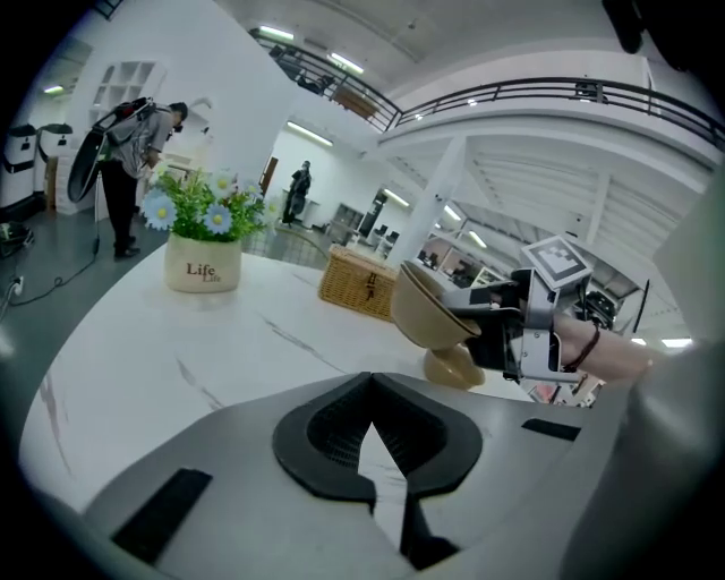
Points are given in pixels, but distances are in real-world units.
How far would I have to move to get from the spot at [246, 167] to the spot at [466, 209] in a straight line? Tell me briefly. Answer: Close to 8.8 feet.
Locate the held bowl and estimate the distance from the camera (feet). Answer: [428, 310], 0.5 feet
